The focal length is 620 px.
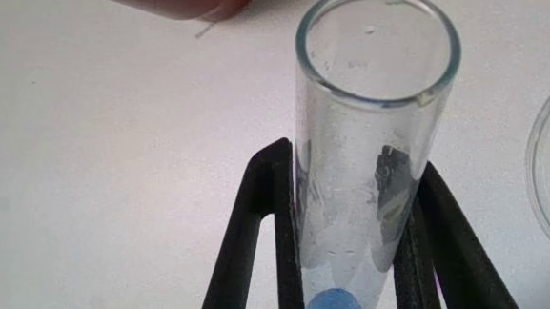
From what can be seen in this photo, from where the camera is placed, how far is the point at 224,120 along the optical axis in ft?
1.13

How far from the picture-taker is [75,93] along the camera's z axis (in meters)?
0.40

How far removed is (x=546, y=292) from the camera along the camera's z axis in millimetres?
263

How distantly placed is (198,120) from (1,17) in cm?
18.2

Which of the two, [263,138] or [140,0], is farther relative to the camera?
[263,138]

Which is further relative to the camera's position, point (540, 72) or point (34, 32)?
point (34, 32)

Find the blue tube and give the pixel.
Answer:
(354, 227)

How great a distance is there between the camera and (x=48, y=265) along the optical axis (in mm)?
406

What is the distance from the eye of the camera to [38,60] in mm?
414

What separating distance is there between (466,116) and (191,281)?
0.584ft

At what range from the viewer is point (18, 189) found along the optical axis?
1.379ft

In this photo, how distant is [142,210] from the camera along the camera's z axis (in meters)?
0.37

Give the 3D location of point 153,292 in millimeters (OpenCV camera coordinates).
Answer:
(-72, 82, 365)

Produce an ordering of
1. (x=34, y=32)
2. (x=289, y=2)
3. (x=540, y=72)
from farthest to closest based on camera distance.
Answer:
1. (x=34, y=32)
2. (x=289, y=2)
3. (x=540, y=72)

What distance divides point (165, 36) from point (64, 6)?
0.09 m

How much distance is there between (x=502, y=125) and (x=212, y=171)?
15.7 centimetres

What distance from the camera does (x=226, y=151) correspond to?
0.34 metres

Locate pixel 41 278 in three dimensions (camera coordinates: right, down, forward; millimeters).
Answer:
(-155, 82, 409)
